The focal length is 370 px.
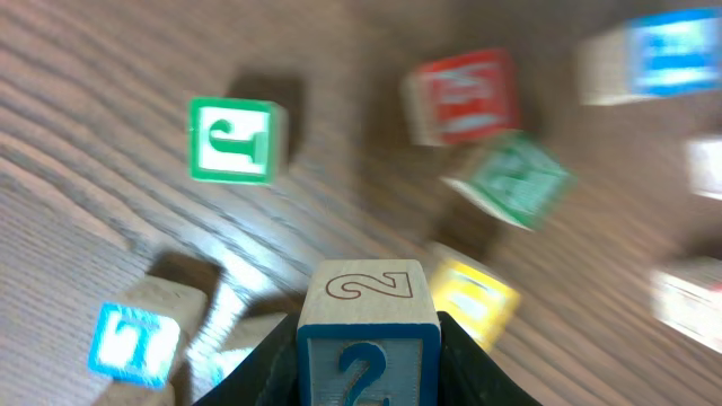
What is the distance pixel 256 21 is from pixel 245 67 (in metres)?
0.019

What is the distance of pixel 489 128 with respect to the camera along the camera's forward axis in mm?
137

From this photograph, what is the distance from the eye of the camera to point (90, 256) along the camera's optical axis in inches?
6.53

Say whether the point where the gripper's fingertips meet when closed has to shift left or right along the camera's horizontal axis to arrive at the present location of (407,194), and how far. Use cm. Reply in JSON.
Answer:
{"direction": "right", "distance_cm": 2.1}

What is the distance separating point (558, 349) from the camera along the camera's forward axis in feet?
0.614

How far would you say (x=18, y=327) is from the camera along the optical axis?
0.554 ft

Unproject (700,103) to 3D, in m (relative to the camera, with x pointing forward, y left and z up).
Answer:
(0.172, -0.160, 0.048)

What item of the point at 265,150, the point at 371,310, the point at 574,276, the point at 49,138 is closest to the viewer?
the point at 371,310

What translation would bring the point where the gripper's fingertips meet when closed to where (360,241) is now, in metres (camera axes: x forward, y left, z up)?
(0.077, 0.001, 0.016)

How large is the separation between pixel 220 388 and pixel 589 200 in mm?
179

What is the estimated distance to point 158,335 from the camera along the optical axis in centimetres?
14.1

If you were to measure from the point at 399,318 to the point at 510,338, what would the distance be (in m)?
0.135

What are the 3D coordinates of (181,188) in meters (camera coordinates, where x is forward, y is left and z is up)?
(0.164, 0.082, 0.007)

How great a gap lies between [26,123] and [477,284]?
0.202 meters

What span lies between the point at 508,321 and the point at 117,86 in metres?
0.211

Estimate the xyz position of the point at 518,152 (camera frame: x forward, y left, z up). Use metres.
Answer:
(0.139, -0.059, 0.019)

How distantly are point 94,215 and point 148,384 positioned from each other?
3.07 inches

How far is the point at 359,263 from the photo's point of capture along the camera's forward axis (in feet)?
0.346

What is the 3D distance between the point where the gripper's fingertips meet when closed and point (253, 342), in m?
0.077

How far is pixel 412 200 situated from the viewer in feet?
0.560

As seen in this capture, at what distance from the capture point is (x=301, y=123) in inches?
6.41

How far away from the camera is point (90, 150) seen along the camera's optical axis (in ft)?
0.522

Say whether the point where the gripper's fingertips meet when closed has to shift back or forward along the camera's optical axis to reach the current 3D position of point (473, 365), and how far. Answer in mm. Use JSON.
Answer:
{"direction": "back", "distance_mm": 28}

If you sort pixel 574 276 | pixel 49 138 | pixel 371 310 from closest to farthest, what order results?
pixel 371 310, pixel 49 138, pixel 574 276

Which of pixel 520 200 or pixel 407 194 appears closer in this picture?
pixel 520 200

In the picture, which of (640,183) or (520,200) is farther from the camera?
(640,183)

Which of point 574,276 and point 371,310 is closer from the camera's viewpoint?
point 371,310
